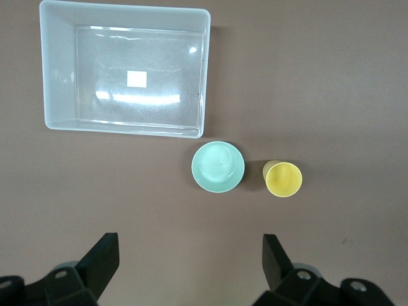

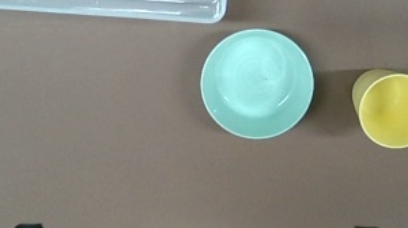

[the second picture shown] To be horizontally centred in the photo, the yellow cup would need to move left.
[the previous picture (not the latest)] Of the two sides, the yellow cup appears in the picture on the right.
